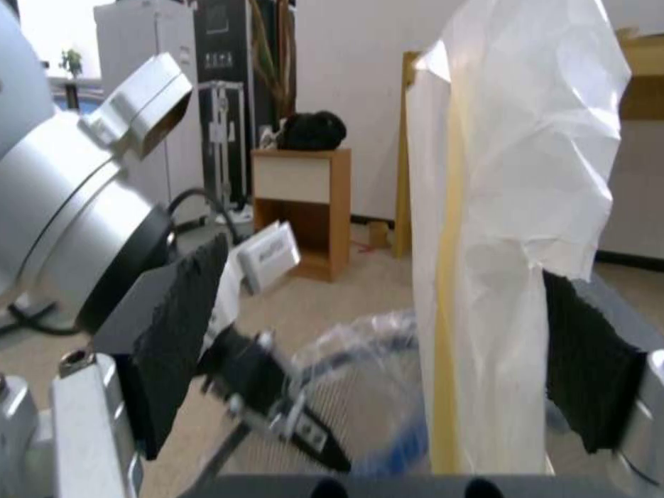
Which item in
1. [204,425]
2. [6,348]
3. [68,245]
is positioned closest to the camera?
[68,245]

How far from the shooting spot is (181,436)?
793mm

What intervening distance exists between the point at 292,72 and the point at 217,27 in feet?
2.036

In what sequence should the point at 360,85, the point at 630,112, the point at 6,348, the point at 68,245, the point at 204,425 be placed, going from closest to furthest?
the point at 68,245 < the point at 204,425 < the point at 6,348 < the point at 630,112 < the point at 360,85

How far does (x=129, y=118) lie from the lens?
0.210 metres

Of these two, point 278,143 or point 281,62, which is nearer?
point 278,143

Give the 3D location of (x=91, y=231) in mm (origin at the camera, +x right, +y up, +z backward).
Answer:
(-130, 7, -186)

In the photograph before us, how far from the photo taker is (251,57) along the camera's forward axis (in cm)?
249.3

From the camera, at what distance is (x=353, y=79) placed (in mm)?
2200

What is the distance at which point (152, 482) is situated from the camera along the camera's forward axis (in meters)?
0.691

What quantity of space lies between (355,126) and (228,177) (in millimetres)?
890

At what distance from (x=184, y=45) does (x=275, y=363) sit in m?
2.089

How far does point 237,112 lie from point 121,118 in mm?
2293

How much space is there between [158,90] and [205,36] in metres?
2.821

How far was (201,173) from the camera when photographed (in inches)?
89.17

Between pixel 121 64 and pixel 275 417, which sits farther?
pixel 121 64

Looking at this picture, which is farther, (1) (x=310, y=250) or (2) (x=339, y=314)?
(1) (x=310, y=250)

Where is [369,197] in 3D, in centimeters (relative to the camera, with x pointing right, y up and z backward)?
(24.5, 25.4, -226.0)

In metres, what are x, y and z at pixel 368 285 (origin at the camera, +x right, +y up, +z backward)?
(0.165, -0.124, -1.548)

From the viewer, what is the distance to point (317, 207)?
1.628m

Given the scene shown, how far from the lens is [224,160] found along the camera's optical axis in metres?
2.318

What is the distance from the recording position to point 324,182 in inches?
57.18

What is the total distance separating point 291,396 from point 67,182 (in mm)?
158
